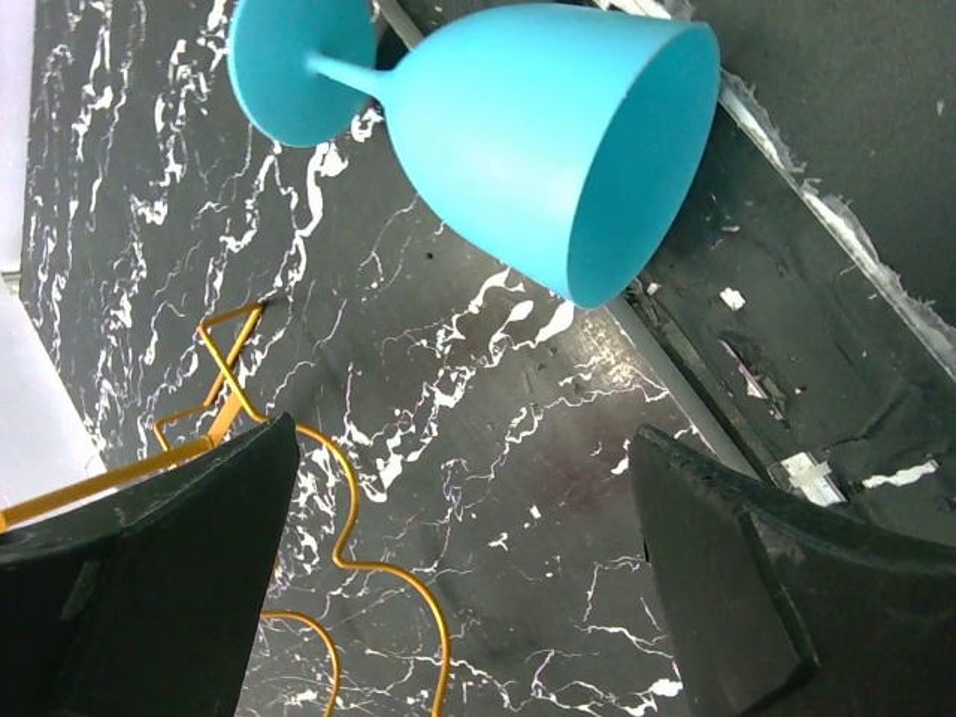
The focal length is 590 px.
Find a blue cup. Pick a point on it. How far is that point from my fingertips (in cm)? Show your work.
Where the fingertips would meet: at (459, 437), depth ~ 14.9 cm
Blue cup: at (548, 126), depth ~ 15.1 cm
Ahead = object depth - fingertip depth = 15.1 - 14.9 = 0.2 cm
Right of the fingertips ~ 2.3 cm
Down from the fingertips ~ -8.0 cm
Total distance = sqrt(ahead**2 + right**2 + down**2) = sqrt(0.2**2 + 2.3**2 + (-8.0)**2) = 8.3 cm
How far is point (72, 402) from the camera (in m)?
0.76
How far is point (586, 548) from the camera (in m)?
0.27
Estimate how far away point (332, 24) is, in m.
0.25
